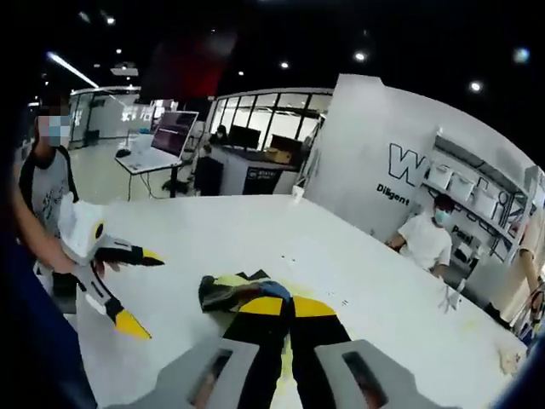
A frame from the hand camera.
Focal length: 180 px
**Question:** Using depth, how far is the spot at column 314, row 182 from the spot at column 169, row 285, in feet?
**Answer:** 9.2 feet

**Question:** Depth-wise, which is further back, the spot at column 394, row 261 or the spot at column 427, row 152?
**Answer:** The spot at column 427, row 152

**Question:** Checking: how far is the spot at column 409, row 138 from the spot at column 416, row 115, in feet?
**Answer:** 1.3 feet

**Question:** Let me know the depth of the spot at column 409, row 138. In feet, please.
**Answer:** 6.4 feet

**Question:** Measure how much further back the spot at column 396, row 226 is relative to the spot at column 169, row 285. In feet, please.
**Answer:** 6.2 feet

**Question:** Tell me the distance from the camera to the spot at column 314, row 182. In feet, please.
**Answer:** 9.6 feet

